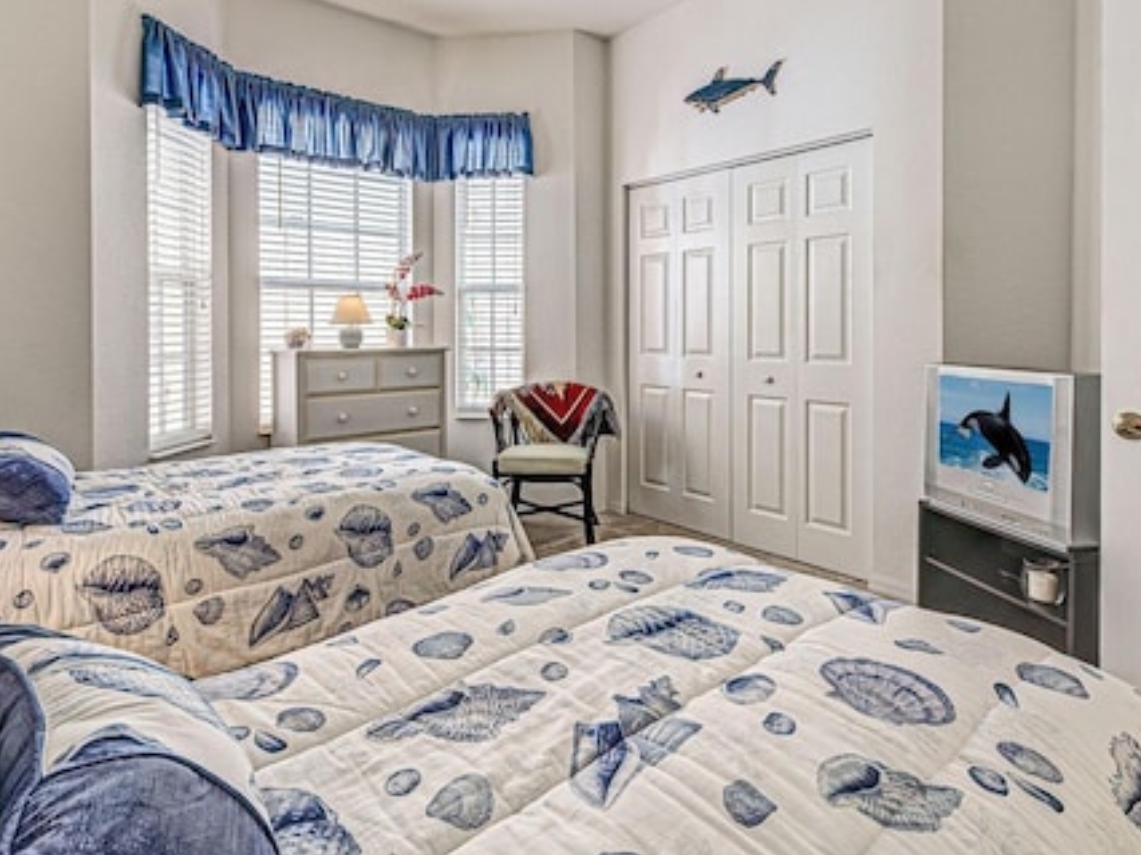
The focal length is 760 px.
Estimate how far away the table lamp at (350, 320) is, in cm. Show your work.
Endpoints: (350, 293), (350, 348)
Real size ≈ 30.1 cm
Size in the image = 348 - 293 = 55 px
Depth = focal length * real size / size in the image = 760 * 30.1 / 55 = 415.9 cm
